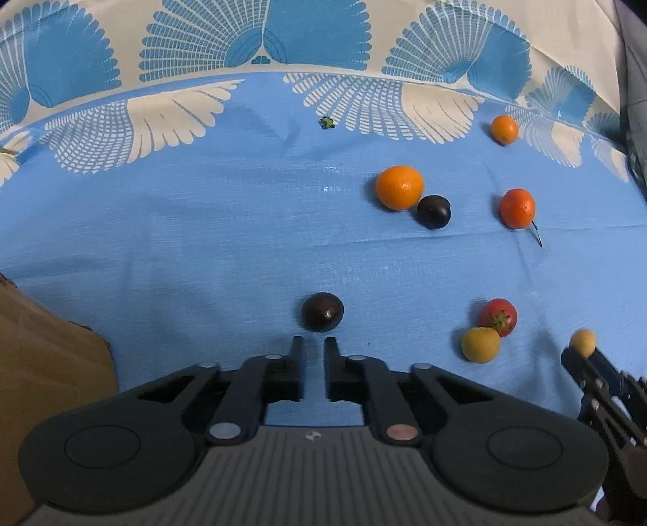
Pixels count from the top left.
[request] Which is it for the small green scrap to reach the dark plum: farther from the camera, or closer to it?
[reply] Closer
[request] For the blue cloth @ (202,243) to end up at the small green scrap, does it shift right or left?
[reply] Right
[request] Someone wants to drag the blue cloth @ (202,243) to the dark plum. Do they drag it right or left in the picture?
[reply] Right
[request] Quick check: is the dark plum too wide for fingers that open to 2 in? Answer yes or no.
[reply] No
